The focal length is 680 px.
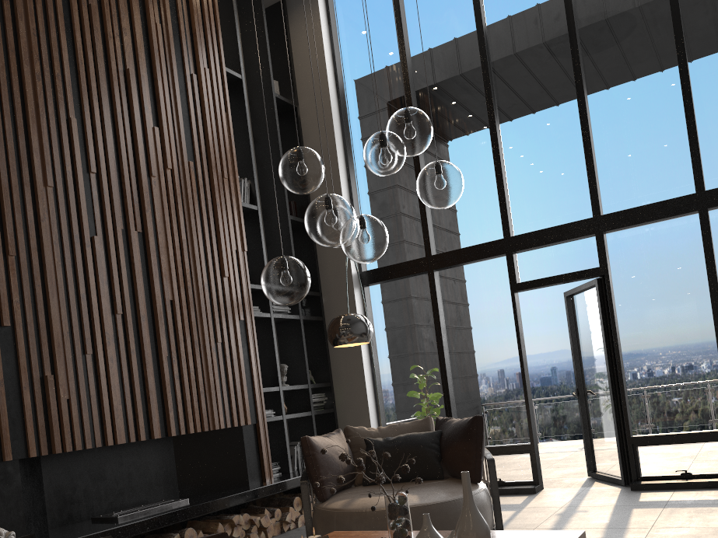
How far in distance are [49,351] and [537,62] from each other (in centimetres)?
523

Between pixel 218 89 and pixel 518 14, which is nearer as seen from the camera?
pixel 218 89

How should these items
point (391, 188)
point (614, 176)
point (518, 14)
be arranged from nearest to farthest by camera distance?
point (614, 176) → point (518, 14) → point (391, 188)

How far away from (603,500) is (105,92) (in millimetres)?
5185

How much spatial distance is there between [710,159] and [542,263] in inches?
64.5

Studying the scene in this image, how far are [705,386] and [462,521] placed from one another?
4074mm

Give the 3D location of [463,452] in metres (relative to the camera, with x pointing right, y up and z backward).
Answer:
(0.78, -1.37, -4.97)

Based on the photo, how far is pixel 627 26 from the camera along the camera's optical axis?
6.67 meters

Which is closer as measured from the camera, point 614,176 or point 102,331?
point 102,331

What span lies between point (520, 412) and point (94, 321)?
414cm

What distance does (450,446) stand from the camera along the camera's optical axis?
5100 millimetres

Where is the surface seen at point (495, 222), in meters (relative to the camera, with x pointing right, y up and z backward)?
(1.38, 0.45, -7.09)

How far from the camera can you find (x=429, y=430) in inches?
222

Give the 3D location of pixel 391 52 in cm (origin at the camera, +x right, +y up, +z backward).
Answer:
(35, 232, -792)

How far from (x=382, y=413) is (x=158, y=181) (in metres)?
3.47

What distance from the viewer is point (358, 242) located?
10.9 ft

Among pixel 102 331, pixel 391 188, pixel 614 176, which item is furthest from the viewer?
pixel 391 188

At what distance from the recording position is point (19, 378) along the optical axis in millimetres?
4220

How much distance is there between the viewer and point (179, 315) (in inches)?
217

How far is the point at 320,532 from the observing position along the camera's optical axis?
4647mm

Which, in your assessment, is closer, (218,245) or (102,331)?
(102,331)

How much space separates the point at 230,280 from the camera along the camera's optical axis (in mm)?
6169

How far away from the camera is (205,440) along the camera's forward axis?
582 centimetres
